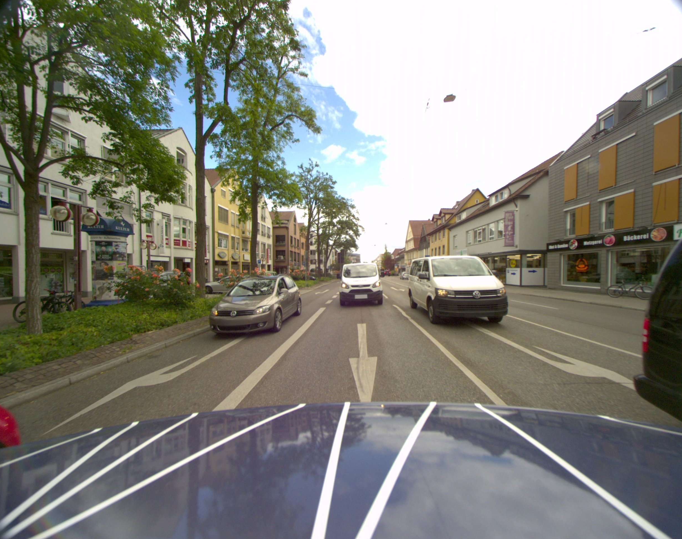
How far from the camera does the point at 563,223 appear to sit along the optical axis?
16891 millimetres

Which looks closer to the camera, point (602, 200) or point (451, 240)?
point (602, 200)

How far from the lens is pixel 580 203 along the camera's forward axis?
1556cm

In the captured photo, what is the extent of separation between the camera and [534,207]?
71.3 feet

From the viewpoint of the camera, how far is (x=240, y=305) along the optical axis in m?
6.65

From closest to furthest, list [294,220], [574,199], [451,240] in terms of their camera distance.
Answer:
[574,199]
[451,240]
[294,220]

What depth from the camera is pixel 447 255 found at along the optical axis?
40.3 m

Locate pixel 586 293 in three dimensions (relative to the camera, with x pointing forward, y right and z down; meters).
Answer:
(15.15, 15.19, 1.48)

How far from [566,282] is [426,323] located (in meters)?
15.8

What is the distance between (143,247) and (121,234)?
779 cm

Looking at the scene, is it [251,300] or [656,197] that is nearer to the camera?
[251,300]

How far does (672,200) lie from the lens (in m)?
10.8

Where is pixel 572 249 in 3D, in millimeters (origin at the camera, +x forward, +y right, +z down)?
(15999, 14975, -1276)

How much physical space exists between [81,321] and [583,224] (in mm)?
23493

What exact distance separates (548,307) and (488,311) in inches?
275

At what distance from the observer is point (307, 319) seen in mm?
9327

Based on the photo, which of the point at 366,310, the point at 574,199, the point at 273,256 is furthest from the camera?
the point at 273,256

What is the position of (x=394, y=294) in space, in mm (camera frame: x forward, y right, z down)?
(17183, 3682, 1708)

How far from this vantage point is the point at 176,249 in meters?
24.5

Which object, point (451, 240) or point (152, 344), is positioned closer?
point (152, 344)

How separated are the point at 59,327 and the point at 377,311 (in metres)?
9.09

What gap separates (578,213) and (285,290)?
1886 cm

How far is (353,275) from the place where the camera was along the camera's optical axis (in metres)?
12.9
